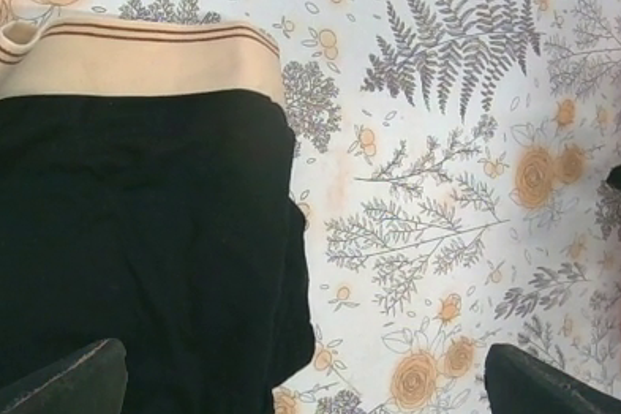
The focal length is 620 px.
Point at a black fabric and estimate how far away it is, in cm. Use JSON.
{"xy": [63, 223], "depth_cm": 27.5}
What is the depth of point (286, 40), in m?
0.329
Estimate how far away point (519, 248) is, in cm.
45.0
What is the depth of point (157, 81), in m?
0.285
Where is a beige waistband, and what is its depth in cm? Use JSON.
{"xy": [89, 54], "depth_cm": 27.4}
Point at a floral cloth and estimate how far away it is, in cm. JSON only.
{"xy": [460, 37], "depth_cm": 39.0}
